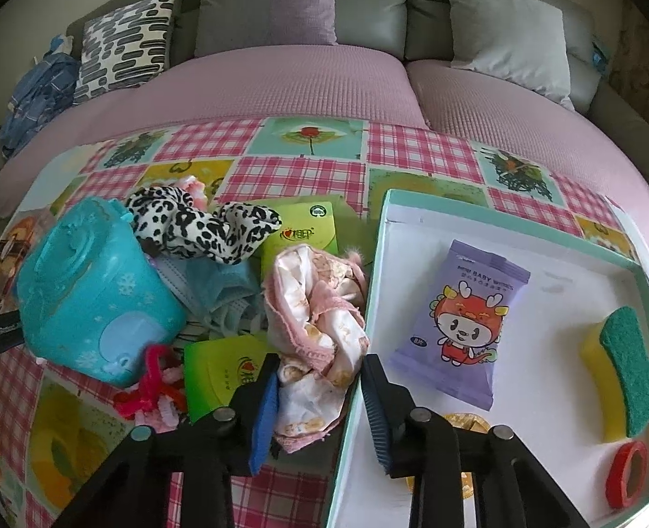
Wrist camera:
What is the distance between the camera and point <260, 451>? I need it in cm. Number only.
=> 6.7
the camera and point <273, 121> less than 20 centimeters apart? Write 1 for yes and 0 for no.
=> 0
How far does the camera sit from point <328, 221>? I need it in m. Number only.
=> 0.178
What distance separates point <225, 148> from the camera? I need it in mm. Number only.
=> 273
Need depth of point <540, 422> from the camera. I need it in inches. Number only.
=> 4.5
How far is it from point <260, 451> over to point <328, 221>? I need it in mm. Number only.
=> 139
